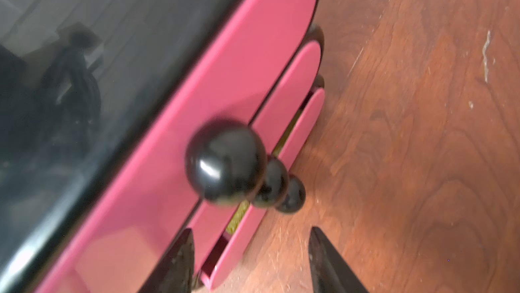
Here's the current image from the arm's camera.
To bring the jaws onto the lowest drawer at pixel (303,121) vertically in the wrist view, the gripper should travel 0.1 cm up.
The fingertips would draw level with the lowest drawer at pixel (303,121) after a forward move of 9.9 cm.
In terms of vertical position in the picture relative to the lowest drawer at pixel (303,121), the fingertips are further down.
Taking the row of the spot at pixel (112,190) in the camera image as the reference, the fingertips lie below it.
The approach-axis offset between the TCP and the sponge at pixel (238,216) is 5.4 cm.
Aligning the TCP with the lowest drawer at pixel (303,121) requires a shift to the right.
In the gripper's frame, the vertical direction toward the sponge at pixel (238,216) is down.
